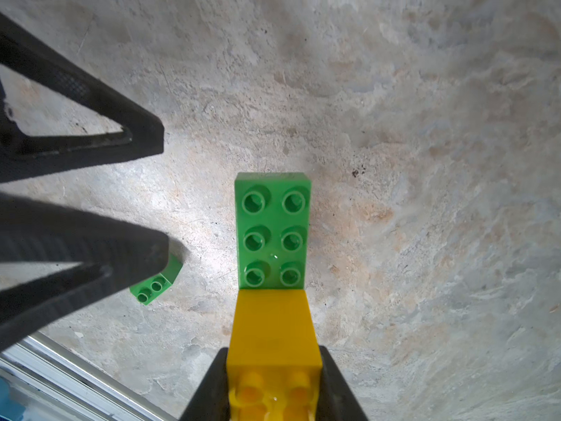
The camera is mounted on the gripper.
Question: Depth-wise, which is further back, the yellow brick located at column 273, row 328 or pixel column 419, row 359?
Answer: Pixel column 419, row 359

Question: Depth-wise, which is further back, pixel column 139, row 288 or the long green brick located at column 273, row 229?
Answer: Pixel column 139, row 288

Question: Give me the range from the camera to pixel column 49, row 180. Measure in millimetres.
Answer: Roughly 178 millimetres

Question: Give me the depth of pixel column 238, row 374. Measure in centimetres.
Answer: Roughly 7.4 centimetres

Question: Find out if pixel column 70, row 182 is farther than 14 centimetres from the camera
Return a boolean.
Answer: True

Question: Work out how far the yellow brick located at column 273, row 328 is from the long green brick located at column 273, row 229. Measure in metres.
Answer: Roughly 0.037 metres

